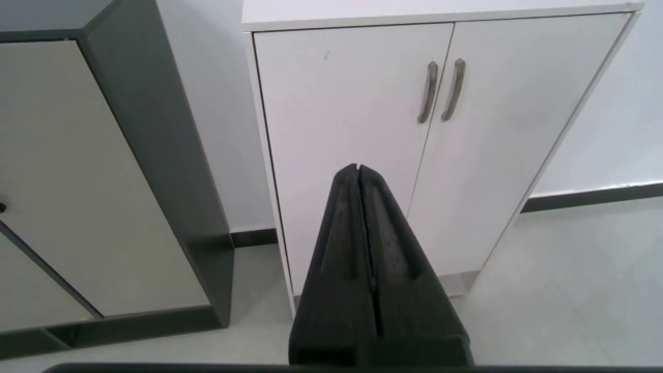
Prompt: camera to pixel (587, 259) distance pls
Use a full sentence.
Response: The depth of pixel (587, 259) is 110.1 cm.

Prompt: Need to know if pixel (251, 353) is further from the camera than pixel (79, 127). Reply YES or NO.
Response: YES

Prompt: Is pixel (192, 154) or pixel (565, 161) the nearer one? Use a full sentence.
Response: For pixel (192, 154) versus pixel (565, 161), closer to the camera is pixel (192, 154).

